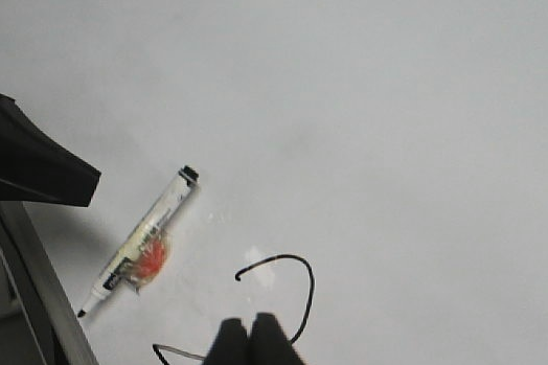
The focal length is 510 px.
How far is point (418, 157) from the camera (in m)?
0.327
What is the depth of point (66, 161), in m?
0.298
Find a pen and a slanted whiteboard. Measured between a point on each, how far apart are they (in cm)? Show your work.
Pen: at (146, 233), depth ≈ 37.1 cm
Slanted whiteboard: at (379, 127), depth ≈ 34.6 cm
Offset in the image plane ≈ 17.8 cm
Depth offset = 37.1 - 34.6 = 2.5 cm
Straight-line distance = √(offset in the image plane² + depth offset²) = √(17.8² + 2.5²) = 18.0 cm
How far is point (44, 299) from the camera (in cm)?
41.8
